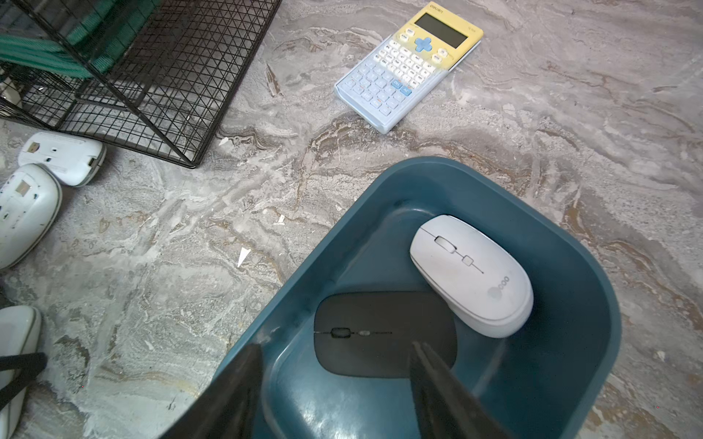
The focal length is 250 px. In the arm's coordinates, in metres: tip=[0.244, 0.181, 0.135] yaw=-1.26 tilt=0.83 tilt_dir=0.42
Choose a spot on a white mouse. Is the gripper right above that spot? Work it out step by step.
White mouse: pixel (467, 267)
Spot straight below the gripper: (354, 335)
Offset right in the picture: about 0.090 m
Offset up in the picture: about 0.047 m
Picture right, in the arm's axes = (cos(yaw), sin(yaw)) = (cos(-1.26), sin(-1.26)) = (0.306, -0.952)
Picture up, in the arm's axes = (-sin(yaw), cos(yaw)) = (0.952, 0.306)
Move = offset right * picture right + offset up * picture up = 0.090 * (0.306, -0.952) + 0.047 * (0.952, 0.306) = (0.072, -0.071) m
Target = tip + move = (0.244, 0.181) + (0.072, -0.071) = (0.316, 0.110) m
Length of the move = sqrt(0.072^2 + (-0.071)^2) = 0.101 m
Lined up (within 0.02 m)? 0.101 >= 0.02, so no
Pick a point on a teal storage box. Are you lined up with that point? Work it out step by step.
Teal storage box: pixel (535, 375)
Spot straight below the gripper: (354, 335)
Offset right in the picture: about 0.121 m
Offset up in the picture: about -0.021 m
Picture right, in the arm's axes = (cos(yaw), sin(yaw)) = (cos(-1.26), sin(-1.26)) = (0.306, -0.952)
Picture up, in the arm's axes = (-sin(yaw), cos(yaw)) = (0.952, 0.306)
Move = offset right * picture right + offset up * picture up = 0.121 * (0.306, -0.952) + (-0.021) * (0.952, 0.306) = (0.017, -0.122) m
Target = tip + move = (0.244, 0.181) + (0.017, -0.122) = (0.261, 0.059) m
Length of the move = sqrt(0.017^2 + (-0.122)^2) = 0.123 m
Lined up (within 0.02 m)? 0.123 >= 0.02, so no
